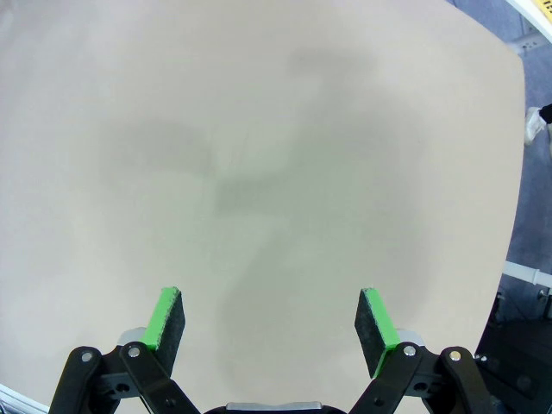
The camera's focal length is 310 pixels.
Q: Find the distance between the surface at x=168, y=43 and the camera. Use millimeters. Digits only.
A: 243
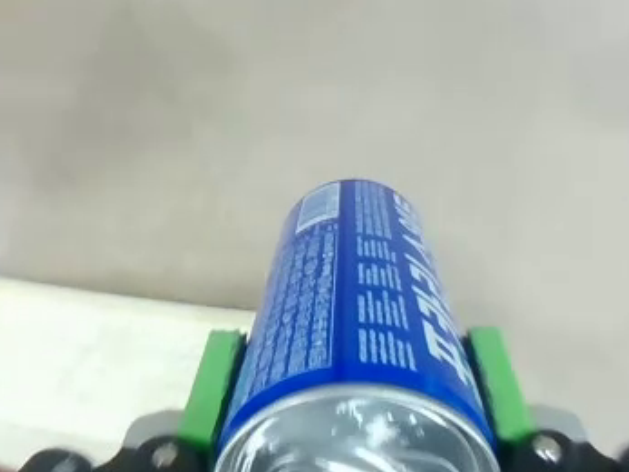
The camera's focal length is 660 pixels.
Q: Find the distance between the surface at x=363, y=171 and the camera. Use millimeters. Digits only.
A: 430
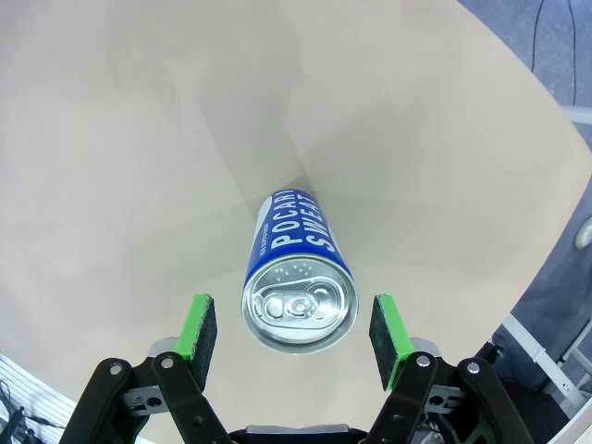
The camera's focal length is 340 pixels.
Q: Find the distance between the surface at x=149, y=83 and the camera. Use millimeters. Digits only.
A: 226
